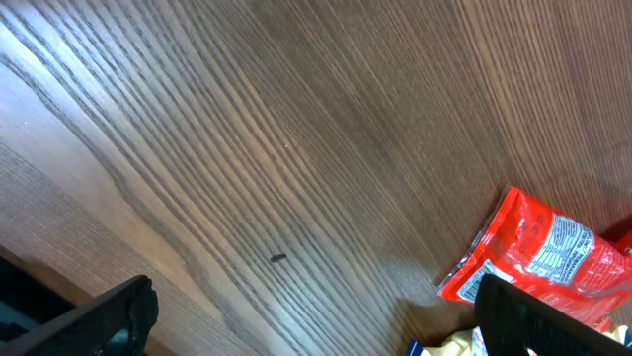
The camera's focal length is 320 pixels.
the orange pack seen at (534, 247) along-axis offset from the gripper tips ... 4.8 inches
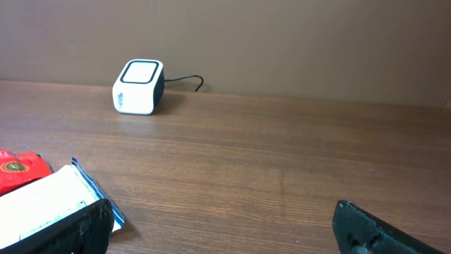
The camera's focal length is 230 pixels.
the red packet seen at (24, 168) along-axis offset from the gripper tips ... 7.1 inches
